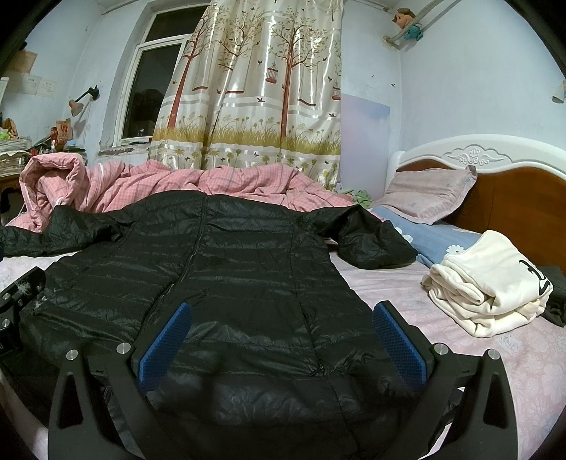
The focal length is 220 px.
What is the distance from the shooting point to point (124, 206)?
1.718ft

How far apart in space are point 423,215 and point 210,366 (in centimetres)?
81.3

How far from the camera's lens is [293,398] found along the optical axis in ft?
0.403

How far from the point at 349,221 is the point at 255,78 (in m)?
1.111

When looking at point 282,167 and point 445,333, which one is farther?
point 282,167

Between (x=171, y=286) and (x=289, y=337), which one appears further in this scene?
(x=171, y=286)

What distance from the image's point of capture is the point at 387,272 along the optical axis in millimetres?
445

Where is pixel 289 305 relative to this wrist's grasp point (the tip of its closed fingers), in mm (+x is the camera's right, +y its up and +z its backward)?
(8, -47, -134)

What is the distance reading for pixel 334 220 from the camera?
0.461 m

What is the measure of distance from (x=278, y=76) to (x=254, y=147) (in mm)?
486

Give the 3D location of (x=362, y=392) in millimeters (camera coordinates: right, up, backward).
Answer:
(63, -122, -131)

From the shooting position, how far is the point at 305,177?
2.990 feet

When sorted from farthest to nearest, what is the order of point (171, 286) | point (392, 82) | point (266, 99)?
point (392, 82) > point (266, 99) > point (171, 286)

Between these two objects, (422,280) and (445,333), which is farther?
(422,280)

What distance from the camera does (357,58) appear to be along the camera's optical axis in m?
1.129

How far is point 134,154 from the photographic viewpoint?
1.187m

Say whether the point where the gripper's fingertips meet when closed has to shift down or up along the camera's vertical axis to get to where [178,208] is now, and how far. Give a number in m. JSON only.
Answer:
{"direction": "up", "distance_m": 0.109}

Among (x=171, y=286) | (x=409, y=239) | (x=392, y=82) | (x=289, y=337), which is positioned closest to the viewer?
(x=289, y=337)

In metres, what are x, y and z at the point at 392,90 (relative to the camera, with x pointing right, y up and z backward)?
(0.848, 1.132, -1.215)

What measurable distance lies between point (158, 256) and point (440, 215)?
2.949ft

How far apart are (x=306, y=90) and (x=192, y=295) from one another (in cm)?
135.6

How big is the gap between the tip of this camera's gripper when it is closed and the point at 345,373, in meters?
0.102

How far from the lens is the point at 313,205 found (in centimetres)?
65.8

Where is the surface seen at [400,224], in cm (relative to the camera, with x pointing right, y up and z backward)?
(41.8, 4.9, -68.6)

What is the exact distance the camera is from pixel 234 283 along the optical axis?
30.4 cm

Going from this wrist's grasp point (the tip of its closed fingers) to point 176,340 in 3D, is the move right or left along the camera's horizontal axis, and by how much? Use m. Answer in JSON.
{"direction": "left", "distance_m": 0.052}

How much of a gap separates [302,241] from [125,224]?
44.8 centimetres
